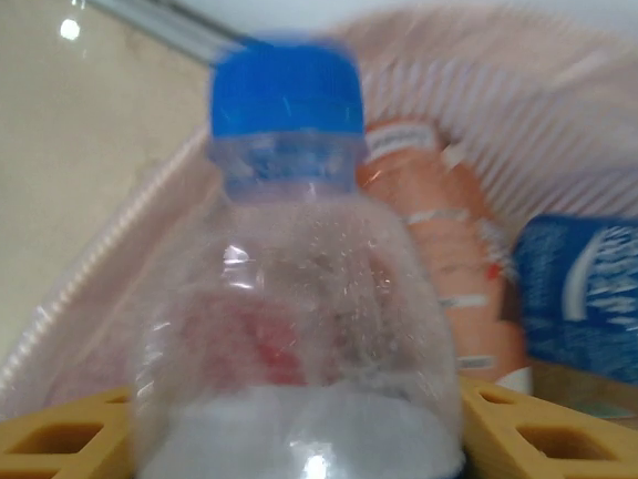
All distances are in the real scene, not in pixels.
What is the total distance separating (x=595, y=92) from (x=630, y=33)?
9.53 inches

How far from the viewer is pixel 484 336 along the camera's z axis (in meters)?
0.144

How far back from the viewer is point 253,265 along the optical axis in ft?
0.208

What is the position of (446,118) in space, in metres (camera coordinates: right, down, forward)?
(0.053, -0.050, 0.182)

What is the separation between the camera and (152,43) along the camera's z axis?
1.737ft

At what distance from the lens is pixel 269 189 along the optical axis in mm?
69

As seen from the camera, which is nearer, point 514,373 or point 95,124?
point 514,373

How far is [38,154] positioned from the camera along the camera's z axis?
0.473 meters

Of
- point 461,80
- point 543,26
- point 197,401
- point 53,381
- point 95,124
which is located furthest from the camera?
point 95,124

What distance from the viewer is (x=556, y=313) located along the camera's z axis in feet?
0.531

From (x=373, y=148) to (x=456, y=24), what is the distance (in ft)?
0.184

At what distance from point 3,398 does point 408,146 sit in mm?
159

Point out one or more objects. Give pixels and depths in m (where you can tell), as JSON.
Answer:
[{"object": "blue cap", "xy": [284, 85]}, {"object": "pink liner", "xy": [575, 97], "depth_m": 0.154}, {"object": "blue-labelled bottle", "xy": [597, 296], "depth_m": 0.153}]

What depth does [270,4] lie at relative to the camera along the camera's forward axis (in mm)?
521

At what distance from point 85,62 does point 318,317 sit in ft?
1.922

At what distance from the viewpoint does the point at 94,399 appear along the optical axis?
3.10 inches

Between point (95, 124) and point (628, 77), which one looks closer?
point (628, 77)

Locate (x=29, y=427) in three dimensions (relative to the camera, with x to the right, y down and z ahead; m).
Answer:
(-0.047, 0.030, 0.069)
